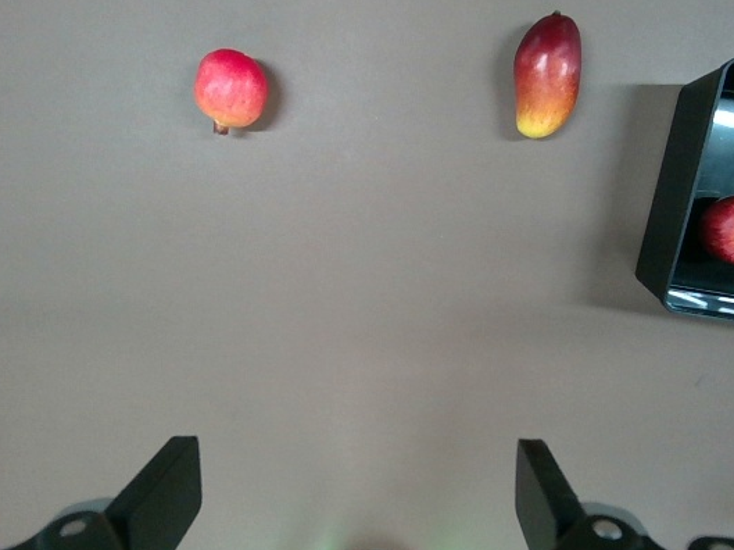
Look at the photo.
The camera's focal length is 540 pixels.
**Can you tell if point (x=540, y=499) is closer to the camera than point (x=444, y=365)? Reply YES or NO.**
YES

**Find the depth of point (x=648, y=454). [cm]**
around 65.6 cm

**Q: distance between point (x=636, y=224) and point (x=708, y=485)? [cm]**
around 34.9 cm

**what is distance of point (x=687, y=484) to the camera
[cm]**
around 65.9 cm

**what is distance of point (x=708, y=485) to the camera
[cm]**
around 65.6 cm

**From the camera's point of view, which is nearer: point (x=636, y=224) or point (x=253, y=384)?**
point (x=636, y=224)

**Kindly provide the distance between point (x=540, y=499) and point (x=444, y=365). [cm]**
around 54.1 cm

